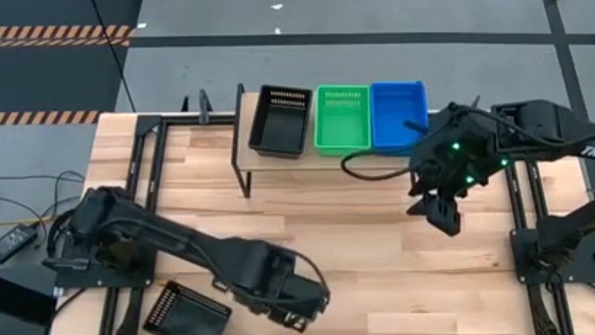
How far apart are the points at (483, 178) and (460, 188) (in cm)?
3.9
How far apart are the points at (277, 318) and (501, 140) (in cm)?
46.5
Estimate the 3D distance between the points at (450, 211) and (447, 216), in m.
0.013
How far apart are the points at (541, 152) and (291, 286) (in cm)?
38.2
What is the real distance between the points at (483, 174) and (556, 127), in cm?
11.9
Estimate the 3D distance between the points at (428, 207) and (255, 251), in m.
0.259
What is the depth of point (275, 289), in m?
0.657
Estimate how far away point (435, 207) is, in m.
0.674
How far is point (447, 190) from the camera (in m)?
0.710
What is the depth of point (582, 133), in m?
0.601
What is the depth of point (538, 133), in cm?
58.3
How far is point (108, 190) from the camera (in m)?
0.682
